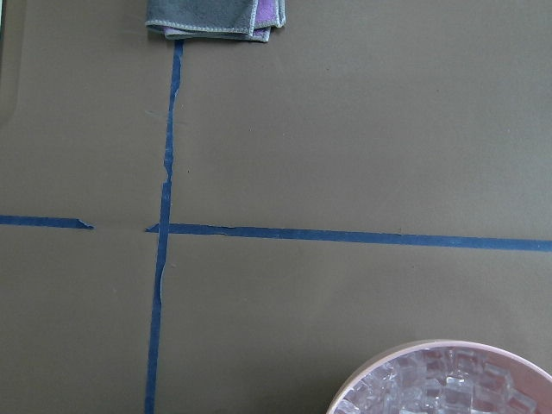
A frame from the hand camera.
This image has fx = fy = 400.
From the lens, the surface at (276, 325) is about 15.1 inches away.
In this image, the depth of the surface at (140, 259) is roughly 15.8 inches.
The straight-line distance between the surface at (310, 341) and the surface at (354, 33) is 12.0 inches.
